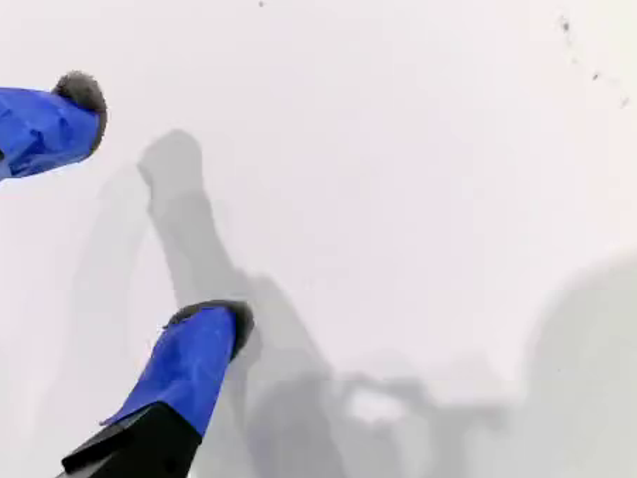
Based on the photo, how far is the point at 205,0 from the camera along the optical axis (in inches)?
6.17

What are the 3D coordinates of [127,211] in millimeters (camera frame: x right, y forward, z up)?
(-53, 174, 8)

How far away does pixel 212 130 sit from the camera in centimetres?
16.0

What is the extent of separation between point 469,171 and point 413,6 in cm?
3.7

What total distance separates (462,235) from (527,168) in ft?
0.061

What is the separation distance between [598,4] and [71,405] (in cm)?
17.2

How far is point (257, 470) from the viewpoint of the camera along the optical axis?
16.7 cm

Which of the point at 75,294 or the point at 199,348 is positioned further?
the point at 75,294

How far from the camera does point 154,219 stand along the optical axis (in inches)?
6.72

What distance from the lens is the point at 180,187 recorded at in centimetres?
16.6

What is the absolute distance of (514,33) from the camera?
0.423ft

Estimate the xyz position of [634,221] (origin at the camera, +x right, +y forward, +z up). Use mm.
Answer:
(59, 124, 3)

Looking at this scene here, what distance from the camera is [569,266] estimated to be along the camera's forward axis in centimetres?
13.0

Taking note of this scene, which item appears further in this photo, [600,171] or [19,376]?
[19,376]

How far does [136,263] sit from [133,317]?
1.6 cm

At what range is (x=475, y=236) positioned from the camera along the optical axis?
137mm

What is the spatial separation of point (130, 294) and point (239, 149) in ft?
0.179

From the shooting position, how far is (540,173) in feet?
0.427

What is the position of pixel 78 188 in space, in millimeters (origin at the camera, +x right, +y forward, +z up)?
(-70, 181, 15)

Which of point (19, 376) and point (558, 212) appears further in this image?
point (19, 376)

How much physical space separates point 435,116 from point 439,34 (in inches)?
0.65
